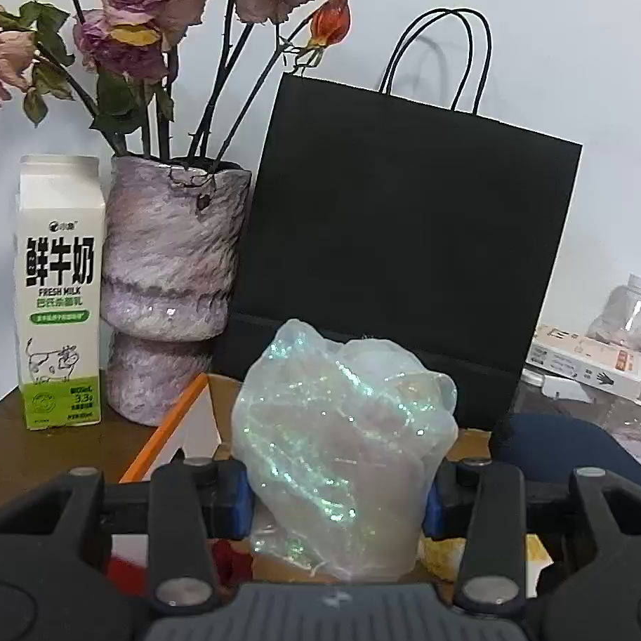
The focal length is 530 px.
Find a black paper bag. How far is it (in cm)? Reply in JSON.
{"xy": [401, 220], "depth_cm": 40.5}
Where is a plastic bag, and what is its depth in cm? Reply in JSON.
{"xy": [342, 432], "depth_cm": 11.2}
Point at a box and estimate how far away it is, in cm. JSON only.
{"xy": [631, 375], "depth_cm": 41.0}
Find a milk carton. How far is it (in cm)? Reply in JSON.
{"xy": [58, 195], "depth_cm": 36.1}
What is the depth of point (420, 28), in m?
0.450
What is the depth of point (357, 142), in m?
0.393
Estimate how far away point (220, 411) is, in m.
0.436
